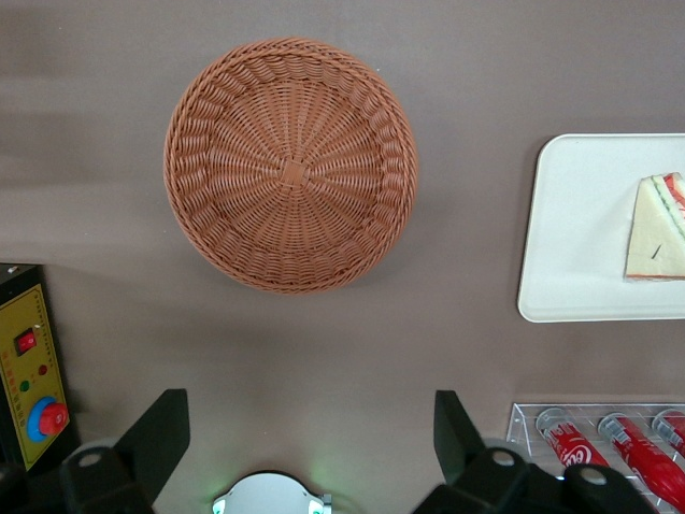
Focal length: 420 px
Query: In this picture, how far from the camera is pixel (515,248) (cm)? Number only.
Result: 57.8
